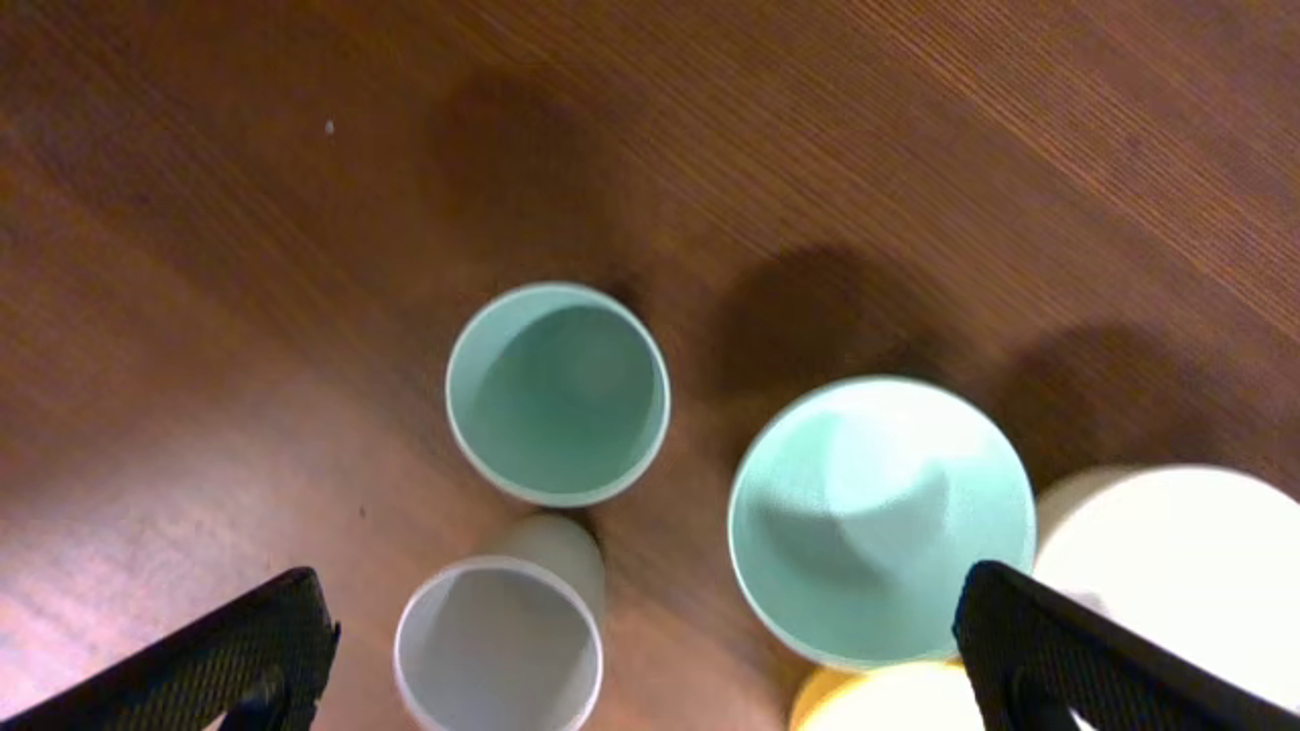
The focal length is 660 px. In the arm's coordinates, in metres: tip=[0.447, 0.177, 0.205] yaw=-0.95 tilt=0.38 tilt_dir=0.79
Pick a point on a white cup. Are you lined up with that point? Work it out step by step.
White cup: at (498, 652)
Spot straight below the gripper: (683, 402)
Offset right in the picture ≈ -0.078 m
Offset up in the picture ≈ -0.105 m
Picture right, in the arm's axes = (cos(yaw), sin(yaw)) = (cos(-0.95), sin(-0.95)) = (0.582, -0.813)
Picture up, in the arm's axes = (-sin(yaw), cos(yaw)) = (0.813, 0.582)
Move = offset right * picture right + offset up * picture up = -0.078 * (0.582, -0.813) + (-0.105) * (0.813, 0.582) = (-0.131, 0.002) m
Goal = tip + move = (0.447, 0.177) + (-0.131, 0.002) = (0.316, 0.179) m
Distance to move = sqrt((-0.131)^2 + 0.002^2) = 0.131 m
Lined up (within 0.02 m)? 0.131 >= 0.02, so no
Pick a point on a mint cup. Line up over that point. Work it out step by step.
Mint cup: at (557, 372)
Spot straight below the gripper: (683, 402)
Offset right in the picture ≈ -0.060 m
Offset up in the picture ≈ 0.014 m
Picture right, in the arm's axes = (cos(yaw), sin(yaw)) = (cos(-0.95), sin(-0.95)) = (0.582, -0.813)
Picture up, in the arm's axes = (-sin(yaw), cos(yaw)) = (0.813, 0.582)
Move = offset right * picture right + offset up * picture up = -0.060 * (0.582, -0.813) + 0.014 * (0.813, 0.582) = (-0.024, 0.057) m
Goal = tip + move = (0.447, 0.177) + (-0.024, 0.057) = (0.423, 0.234) m
Distance to move = sqrt((-0.024)^2 + 0.057^2) = 0.062 m
Already lined up (within 0.02 m)? 0.062 >= 0.02, so no
